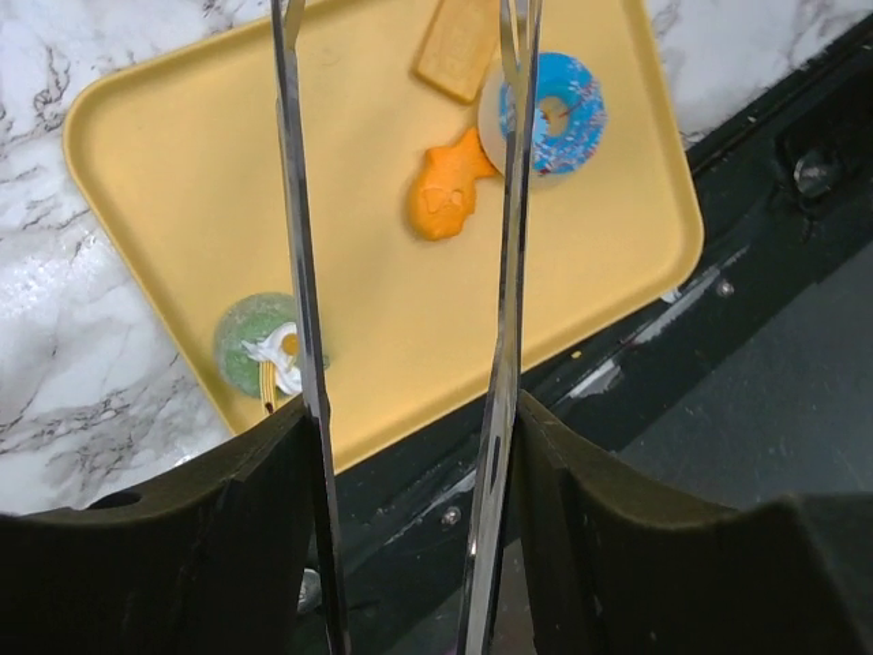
**So if the arm pushes the gripper 10 centimeters forward, do the fingertips end up past the blue doughnut or not? Yes or no?**
no

**In the picture, would the yellow plastic tray near (171, 142) be moved right or left to get to the blue doughnut?**
right

